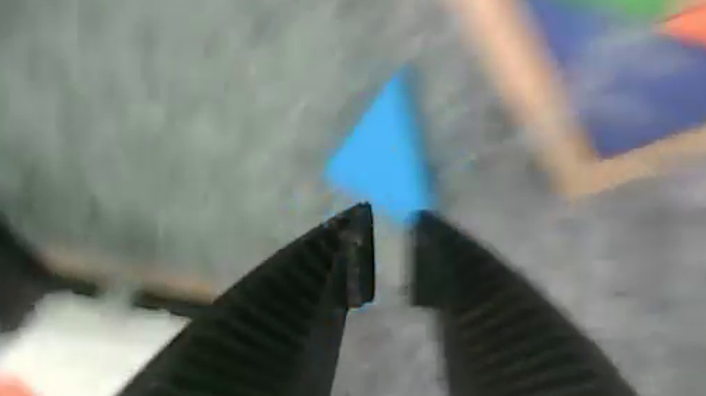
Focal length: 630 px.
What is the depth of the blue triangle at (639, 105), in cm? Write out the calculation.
Real span ~ 2.8 cm
Endpoints: (624, 152), (664, 35)
Span in pixels = sqrt((664 - 624)**2 + (152 - 35)**2) = 124 px
Depth = focal length * real span / span in pixels = 630 * 2.8 / 124 = 14.2 cm
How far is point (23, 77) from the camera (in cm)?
15.7
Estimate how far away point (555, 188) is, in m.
0.165
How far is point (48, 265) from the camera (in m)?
0.191
